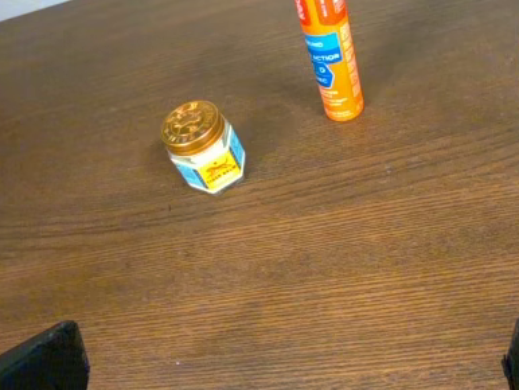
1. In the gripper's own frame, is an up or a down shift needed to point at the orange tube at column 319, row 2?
up
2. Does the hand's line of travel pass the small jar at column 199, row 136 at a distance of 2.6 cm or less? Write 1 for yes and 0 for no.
0
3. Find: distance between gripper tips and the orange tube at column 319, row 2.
about 19.7 cm
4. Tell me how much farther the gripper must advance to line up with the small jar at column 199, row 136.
about 17.8 cm
